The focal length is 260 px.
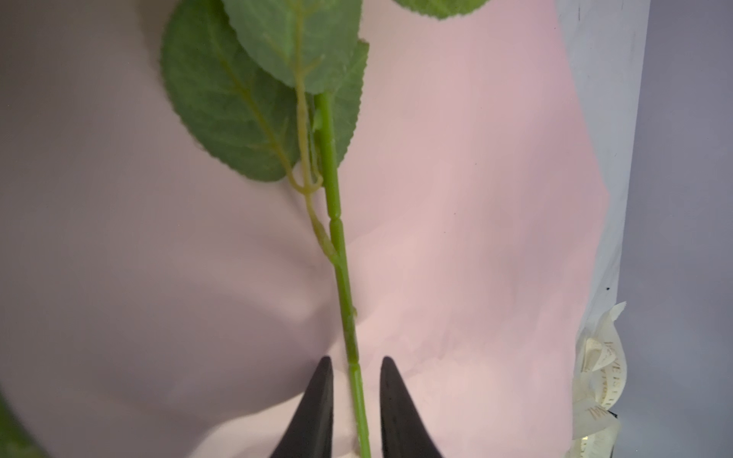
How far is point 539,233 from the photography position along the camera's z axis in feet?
0.650

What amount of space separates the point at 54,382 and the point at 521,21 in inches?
9.19

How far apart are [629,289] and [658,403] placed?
0.196 m

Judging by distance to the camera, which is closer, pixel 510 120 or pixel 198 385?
pixel 198 385

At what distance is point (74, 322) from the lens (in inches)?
2.36

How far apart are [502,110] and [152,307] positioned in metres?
0.176

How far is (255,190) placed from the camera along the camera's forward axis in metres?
0.079

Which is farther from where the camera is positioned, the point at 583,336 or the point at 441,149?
the point at 583,336

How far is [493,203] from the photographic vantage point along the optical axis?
0.500 feet

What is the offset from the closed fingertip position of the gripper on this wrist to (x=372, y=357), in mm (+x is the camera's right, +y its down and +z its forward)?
(6, 4, 22)

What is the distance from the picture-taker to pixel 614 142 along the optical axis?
0.941ft

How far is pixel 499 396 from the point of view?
0.193 m

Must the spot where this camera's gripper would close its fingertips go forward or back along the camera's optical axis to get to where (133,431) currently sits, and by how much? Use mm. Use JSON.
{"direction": "back", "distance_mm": 25}

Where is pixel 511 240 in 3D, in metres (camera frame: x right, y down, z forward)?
(0.100, 0.009, 0.171)

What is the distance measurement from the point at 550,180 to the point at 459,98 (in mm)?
128

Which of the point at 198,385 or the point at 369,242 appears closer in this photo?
the point at 198,385

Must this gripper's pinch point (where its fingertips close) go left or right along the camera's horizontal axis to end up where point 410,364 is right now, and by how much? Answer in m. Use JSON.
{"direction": "right", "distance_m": 0.026}

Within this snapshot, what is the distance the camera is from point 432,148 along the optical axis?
4.58 inches

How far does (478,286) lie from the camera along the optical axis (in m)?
0.155

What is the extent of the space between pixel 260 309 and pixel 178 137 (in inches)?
2.05

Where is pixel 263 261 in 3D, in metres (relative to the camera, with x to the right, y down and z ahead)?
(-0.031, 0.011, 0.083)

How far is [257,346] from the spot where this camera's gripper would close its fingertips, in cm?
3.7

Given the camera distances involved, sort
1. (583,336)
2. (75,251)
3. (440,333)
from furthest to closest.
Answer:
(583,336) > (440,333) > (75,251)

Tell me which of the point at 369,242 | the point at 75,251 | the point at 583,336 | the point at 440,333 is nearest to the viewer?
the point at 75,251

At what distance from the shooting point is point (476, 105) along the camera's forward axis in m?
0.131

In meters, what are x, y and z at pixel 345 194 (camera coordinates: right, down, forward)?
(-0.006, -0.011, 0.097)

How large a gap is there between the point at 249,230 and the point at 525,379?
0.254 metres
